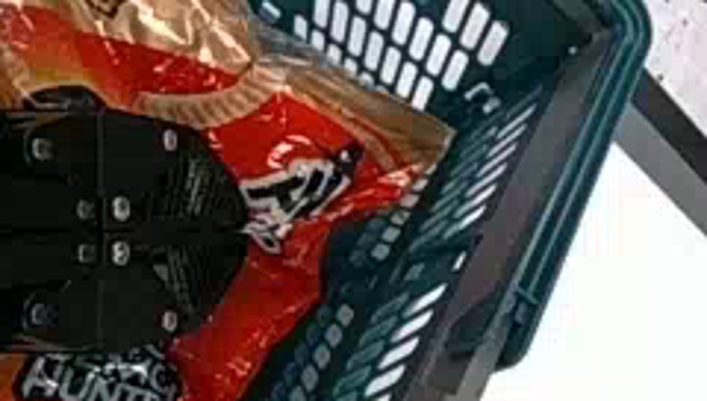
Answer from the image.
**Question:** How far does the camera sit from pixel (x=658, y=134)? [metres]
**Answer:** 1.536m

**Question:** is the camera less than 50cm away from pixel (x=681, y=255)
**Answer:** Yes

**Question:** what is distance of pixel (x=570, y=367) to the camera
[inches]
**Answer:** 13.6in

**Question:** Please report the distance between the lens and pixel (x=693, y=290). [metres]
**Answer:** 0.400m

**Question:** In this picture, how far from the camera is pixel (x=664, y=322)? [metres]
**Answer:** 0.382m

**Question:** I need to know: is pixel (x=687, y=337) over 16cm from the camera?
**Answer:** Yes

